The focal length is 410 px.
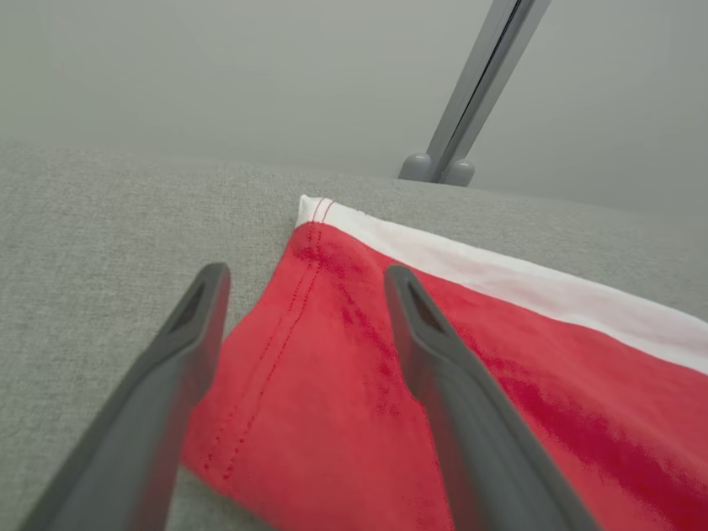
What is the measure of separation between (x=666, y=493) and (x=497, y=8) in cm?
50.3

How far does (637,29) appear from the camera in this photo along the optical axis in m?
0.507

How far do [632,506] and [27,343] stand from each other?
0.691 ft

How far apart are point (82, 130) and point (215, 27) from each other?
22.7cm

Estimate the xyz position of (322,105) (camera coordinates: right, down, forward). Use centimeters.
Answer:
(-4.2, -20.5, 52.0)

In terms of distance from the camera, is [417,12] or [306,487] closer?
[306,487]

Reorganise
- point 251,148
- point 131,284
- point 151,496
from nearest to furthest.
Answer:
1. point 151,496
2. point 131,284
3. point 251,148

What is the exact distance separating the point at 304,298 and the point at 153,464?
0.118 metres

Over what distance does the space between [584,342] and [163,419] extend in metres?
0.175

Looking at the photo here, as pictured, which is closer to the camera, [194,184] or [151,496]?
[151,496]

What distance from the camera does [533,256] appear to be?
255 mm

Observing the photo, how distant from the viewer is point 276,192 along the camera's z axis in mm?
247

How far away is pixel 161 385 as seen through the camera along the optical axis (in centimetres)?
6.9

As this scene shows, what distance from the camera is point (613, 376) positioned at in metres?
0.174

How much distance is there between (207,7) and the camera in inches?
16.53

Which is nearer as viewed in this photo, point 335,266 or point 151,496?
point 151,496

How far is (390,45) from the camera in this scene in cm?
48.2

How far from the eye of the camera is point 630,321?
0.202 meters

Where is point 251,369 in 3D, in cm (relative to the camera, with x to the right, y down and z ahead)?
(-3.7, 3.8, 14.7)

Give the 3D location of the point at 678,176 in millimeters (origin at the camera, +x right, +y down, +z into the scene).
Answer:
(511, -141, 673)

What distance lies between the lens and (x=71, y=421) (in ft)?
0.401

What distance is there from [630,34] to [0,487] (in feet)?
2.260

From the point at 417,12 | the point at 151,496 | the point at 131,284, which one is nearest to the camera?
the point at 151,496
